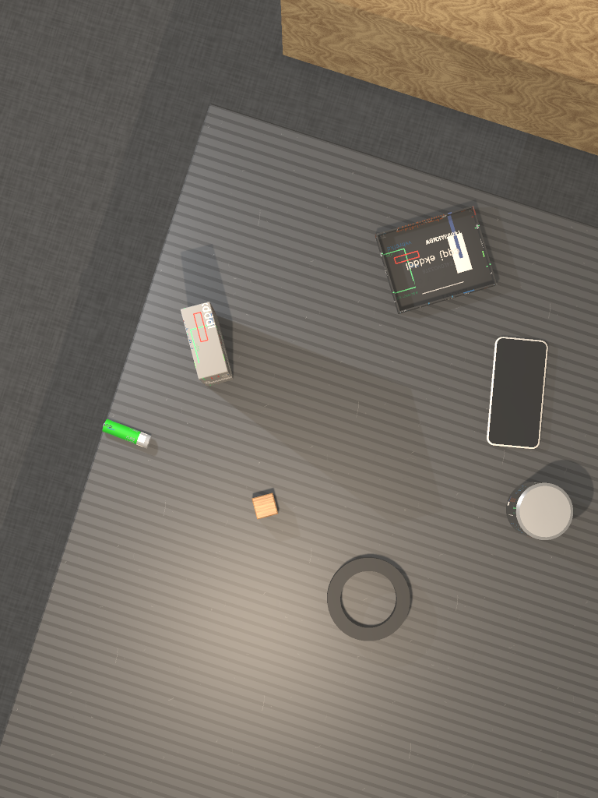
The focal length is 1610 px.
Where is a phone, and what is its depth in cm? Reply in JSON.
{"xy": [517, 393], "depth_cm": 218.1}
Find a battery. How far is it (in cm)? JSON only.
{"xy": [126, 433], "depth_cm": 216.9}
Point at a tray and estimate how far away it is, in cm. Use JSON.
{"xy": [435, 259], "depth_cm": 219.4}
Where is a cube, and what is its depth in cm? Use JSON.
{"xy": [265, 506], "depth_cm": 215.4}
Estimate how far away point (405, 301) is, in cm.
219.2
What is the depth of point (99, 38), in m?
3.16
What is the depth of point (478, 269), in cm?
219.4
